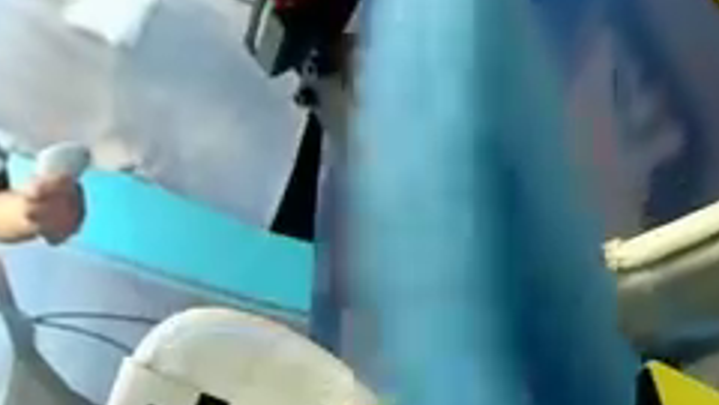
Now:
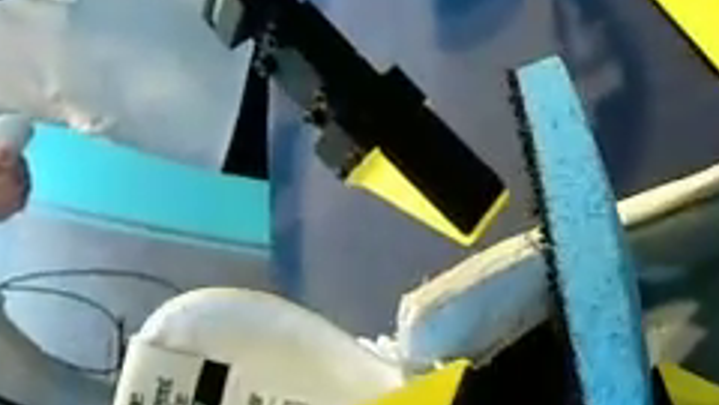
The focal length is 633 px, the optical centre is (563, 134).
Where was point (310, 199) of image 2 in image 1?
[348, 254]
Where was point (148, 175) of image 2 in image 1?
[194, 227]
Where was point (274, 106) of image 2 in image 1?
[324, 164]
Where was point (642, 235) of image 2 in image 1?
[705, 283]
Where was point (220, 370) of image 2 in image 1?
out of view
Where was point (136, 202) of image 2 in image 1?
[180, 255]
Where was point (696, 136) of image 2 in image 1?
out of view
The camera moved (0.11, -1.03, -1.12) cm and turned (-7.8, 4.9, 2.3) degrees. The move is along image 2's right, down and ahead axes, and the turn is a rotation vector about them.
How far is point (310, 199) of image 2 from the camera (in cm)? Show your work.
Match in image 1: (348, 254)
Lens distortion: too large to triangulate
Estimated depth ≈ 47.9 cm
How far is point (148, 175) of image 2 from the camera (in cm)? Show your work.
Match in image 1: (194, 227)
Lens distortion: too large to triangulate
Estimated depth ≈ 209.3 cm
